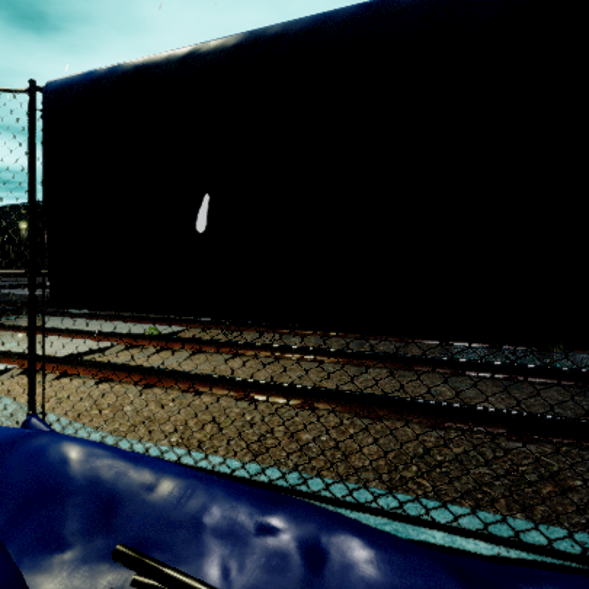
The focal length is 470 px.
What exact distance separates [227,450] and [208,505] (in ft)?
4.75

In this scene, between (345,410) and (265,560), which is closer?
(265,560)

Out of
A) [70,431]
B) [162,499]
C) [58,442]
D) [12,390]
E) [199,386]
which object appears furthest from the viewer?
[12,390]

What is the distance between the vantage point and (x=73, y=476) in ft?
9.14

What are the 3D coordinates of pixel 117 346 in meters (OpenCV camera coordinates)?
(-3.22, 0.93, 8.24)

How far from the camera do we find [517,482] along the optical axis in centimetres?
351

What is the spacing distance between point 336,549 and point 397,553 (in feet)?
0.97

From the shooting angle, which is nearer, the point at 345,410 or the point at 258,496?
the point at 258,496

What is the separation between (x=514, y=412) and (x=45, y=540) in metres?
3.59

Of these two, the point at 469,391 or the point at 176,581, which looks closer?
the point at 176,581

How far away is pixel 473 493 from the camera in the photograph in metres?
3.40

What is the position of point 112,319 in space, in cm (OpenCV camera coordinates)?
(-461, 61, 1145)

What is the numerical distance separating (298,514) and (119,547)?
921mm

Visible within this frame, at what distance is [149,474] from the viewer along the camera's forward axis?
2786 mm

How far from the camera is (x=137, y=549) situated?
246 centimetres

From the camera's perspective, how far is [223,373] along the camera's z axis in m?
6.47

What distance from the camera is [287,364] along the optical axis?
274 inches

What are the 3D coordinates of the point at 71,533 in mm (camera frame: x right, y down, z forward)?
(-1216, 1284, 2538)

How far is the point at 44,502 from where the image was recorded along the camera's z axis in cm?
269

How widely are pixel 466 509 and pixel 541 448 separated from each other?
1.02 meters

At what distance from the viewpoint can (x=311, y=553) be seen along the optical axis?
244 centimetres

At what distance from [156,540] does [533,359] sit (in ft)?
22.2

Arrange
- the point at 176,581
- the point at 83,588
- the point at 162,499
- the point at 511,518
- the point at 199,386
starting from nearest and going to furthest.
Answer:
1. the point at 176,581
2. the point at 83,588
3. the point at 162,499
4. the point at 511,518
5. the point at 199,386
